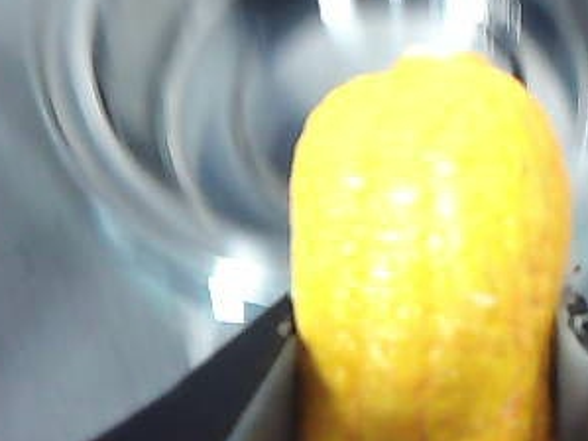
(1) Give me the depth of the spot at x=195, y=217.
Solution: Around 303 mm
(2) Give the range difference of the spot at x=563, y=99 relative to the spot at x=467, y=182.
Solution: Around 286 mm
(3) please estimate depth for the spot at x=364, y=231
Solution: Around 103 mm
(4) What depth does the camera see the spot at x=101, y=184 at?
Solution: Around 306 mm
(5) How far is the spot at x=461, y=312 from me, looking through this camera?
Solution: Around 99 mm
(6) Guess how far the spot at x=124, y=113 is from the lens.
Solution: Around 349 mm
